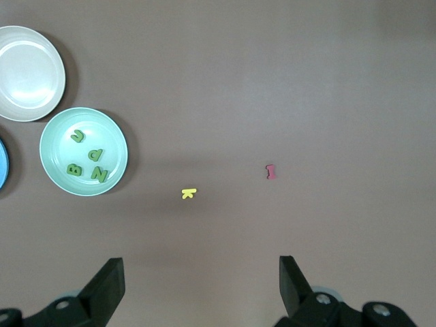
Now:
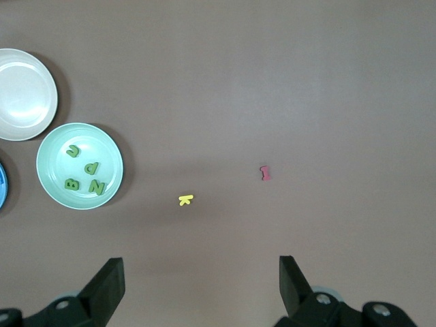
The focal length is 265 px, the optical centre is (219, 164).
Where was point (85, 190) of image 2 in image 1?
[87, 176]
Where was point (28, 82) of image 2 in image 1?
[36, 62]
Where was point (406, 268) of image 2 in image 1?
[403, 276]
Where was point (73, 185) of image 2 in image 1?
[75, 171]
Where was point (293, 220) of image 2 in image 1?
[295, 221]
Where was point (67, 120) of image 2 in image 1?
[74, 104]
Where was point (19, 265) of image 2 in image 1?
[16, 247]
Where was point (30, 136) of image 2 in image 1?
[34, 118]
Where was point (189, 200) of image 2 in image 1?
[192, 194]
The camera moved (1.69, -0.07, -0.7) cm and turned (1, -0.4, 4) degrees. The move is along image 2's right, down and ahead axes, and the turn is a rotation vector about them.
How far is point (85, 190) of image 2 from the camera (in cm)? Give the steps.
Match in image 1: (87, 176)
Lens distortion: small
Without the rotation = (87, 176) rotated by (-1, 0.4, -4) degrees = (90, 190)
Shift in x = 90 - 85 = 5 px, too small to triangulate
Depth by eye ≈ 61.6 cm
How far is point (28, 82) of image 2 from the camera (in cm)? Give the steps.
Match in image 1: (36, 62)
Lens distortion: small
Without the rotation = (36, 62) rotated by (-1, 0.4, -4) degrees = (33, 81)
Shift in x = 33 - 28 = 5 px, too small to triangulate
Depth by eye ≈ 58.7 cm
